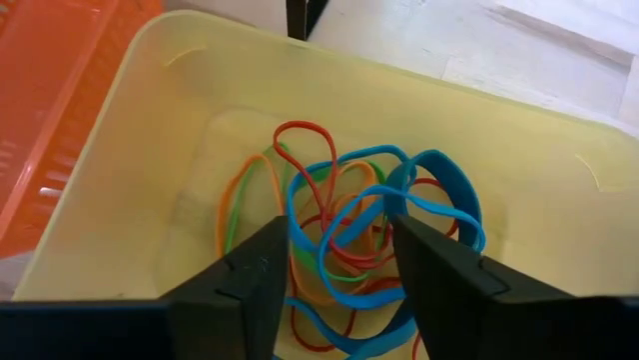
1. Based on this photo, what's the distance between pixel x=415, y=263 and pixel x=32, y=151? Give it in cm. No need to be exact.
20 centimeters
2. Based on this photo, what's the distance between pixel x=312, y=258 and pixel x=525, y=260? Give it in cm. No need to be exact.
11 centimeters
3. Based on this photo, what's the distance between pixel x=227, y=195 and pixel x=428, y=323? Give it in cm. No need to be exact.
12 centimeters
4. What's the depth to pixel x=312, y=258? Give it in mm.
152 millimeters
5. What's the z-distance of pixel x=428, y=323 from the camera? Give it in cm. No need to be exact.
8 centimeters
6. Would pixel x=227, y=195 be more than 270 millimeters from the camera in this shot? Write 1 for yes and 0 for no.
0
